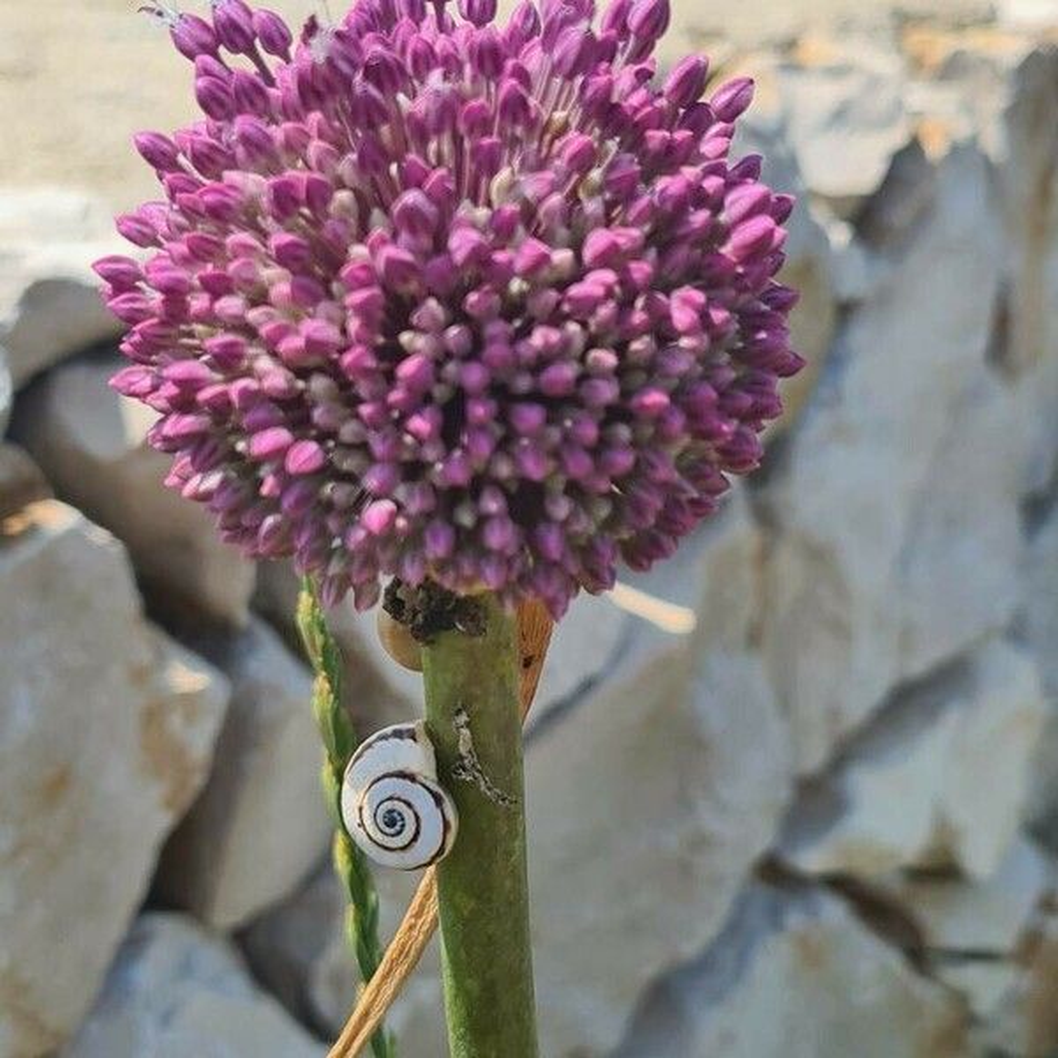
### Ignore everything else; how wide is the white spiral snail shell? I need it in metres. No need to be exact. Number only.
0.01

### How far off is the white spiral snail shell from whoever took this picture? I need it in metres. No need to be exact. Number only.
0.29

